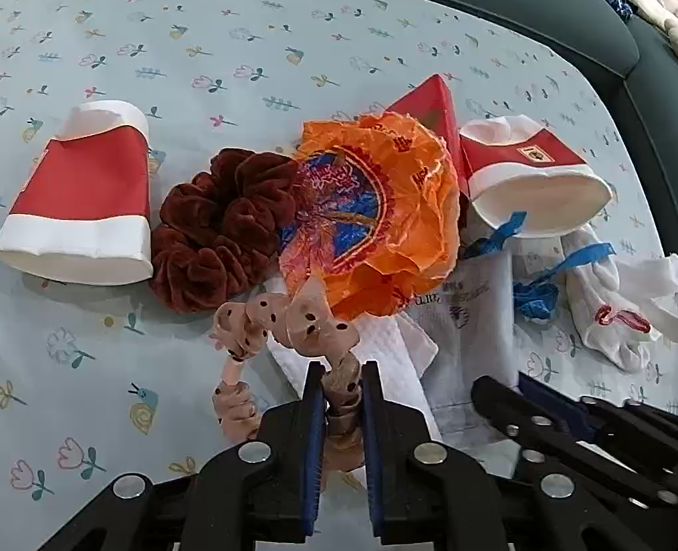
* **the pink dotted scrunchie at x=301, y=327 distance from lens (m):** 0.12
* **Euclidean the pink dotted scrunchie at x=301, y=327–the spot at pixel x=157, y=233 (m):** 0.10
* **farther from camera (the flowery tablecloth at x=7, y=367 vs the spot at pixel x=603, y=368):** spot at pixel x=603, y=368
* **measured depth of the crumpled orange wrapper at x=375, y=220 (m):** 0.19
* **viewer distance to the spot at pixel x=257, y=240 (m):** 0.18
